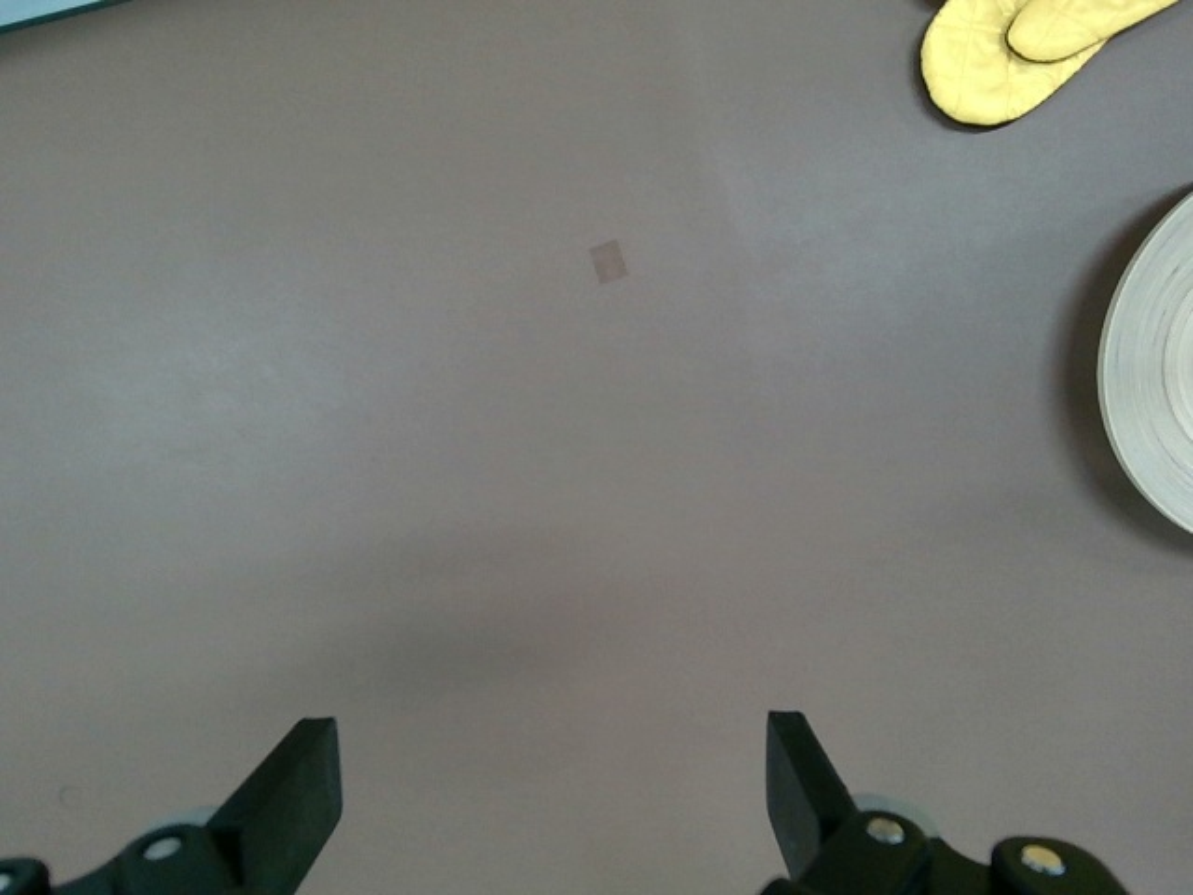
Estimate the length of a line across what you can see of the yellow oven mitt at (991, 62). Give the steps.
Real size ≈ 11.4 cm
Opposite edges: (921, 62), (1083, 62)
Apparent size = 1083 - 921 = 162 px
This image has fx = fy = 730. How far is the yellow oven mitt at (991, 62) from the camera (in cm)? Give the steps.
Distance from the camera = focal length × real size / apparent size = 730 × 11.4 / 162 = 51.4 cm
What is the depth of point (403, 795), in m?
0.633
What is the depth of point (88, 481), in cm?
62.0
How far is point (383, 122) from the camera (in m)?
0.570
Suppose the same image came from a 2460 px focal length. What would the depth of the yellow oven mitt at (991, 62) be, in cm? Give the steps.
Distance from the camera = focal length × real size / apparent size = 2460 × 11.4 / 162 = 173.1 cm
